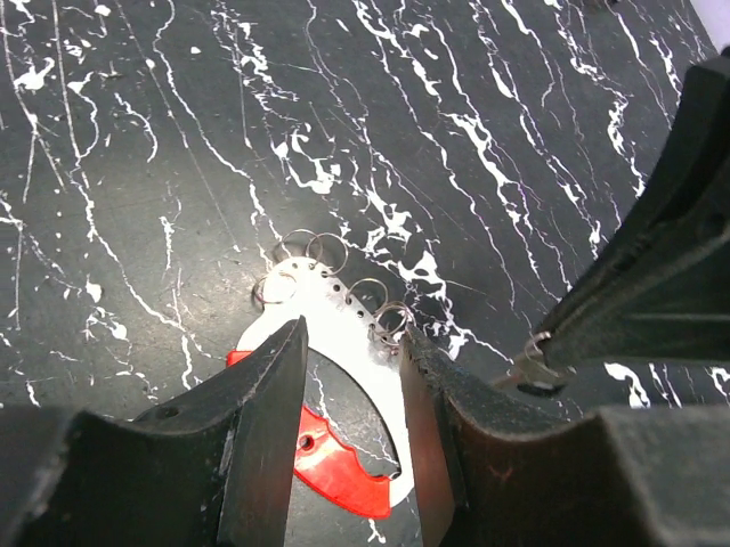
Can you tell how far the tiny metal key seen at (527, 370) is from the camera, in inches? approximately 8 inches
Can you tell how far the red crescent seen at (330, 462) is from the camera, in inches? approximately 9 inches
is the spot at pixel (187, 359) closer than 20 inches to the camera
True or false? true
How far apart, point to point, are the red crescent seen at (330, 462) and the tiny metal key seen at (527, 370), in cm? approximately 11 centimetres
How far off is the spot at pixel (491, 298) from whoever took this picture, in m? approximately 0.29 metres
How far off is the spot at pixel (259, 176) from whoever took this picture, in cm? approximately 25 centimetres
